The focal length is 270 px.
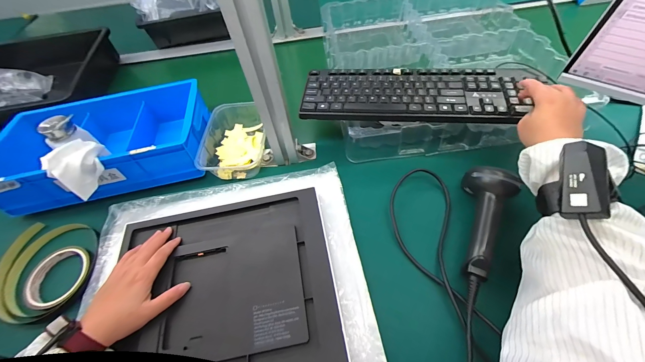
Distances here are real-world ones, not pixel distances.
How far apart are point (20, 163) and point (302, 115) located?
0.478 m

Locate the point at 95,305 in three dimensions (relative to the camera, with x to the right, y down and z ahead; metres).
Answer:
(-0.271, 0.148, 0.327)

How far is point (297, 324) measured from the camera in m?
0.324

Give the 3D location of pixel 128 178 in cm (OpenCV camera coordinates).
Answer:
(-33.1, -0.4, 46.7)

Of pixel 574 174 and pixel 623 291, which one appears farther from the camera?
pixel 574 174

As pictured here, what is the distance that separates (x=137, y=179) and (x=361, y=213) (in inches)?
15.21

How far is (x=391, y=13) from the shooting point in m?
0.749

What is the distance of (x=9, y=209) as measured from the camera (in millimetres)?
455

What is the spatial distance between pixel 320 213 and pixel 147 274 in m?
0.239

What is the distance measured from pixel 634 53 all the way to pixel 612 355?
15.01 inches

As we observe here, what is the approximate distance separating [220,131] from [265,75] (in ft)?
0.825

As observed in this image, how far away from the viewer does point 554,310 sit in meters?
0.232

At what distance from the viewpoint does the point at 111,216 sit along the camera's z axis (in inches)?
16.81

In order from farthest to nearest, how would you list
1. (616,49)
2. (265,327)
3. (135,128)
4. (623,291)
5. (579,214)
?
(135,128) > (616,49) > (265,327) > (579,214) > (623,291)

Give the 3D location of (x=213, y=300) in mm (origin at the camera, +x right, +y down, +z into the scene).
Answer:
(-140, 154, 352)

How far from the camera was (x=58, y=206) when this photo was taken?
0.475m

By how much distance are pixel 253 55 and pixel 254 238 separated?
0.239 meters

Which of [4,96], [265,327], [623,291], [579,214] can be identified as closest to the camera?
[623,291]

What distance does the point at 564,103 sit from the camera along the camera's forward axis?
0.335m

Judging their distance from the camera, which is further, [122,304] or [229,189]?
[229,189]

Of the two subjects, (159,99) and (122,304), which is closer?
(122,304)

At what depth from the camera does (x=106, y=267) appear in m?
0.404

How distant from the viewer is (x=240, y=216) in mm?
417
